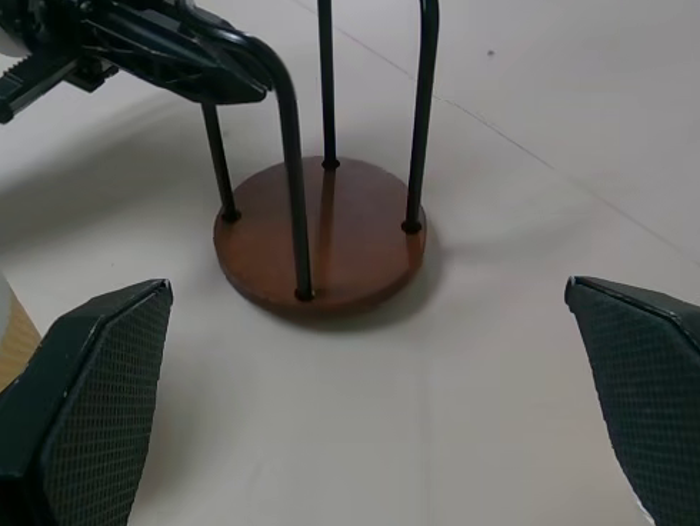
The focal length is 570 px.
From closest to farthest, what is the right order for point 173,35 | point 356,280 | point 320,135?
point 173,35 < point 356,280 < point 320,135

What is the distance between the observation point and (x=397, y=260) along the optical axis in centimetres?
27.7

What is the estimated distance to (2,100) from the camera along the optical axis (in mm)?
193

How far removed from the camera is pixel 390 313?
266 mm

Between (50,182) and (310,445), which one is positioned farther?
(50,182)

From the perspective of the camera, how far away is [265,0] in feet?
1.443

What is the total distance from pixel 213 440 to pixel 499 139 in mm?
232

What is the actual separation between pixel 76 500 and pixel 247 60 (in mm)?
169

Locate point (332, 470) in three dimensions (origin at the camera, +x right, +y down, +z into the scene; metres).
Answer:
(-0.007, 0.081, 0.223)

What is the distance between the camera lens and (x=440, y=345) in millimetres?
257

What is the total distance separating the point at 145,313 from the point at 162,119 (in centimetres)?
29.2

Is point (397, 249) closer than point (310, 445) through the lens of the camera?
No

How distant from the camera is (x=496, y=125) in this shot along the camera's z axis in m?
0.346

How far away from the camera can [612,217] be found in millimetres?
304

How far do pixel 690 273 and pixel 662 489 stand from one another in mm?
240

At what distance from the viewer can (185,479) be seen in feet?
0.723

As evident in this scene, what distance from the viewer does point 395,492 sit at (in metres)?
0.218

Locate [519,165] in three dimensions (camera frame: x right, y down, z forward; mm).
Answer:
(96, -56, 326)

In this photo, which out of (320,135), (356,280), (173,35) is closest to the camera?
(173,35)

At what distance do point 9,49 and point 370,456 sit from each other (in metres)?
0.227

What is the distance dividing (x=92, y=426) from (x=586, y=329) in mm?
80

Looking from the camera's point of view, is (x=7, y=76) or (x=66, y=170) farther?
(x=66, y=170)

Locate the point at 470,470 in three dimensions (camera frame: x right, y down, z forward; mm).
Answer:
(46, 80, 223)
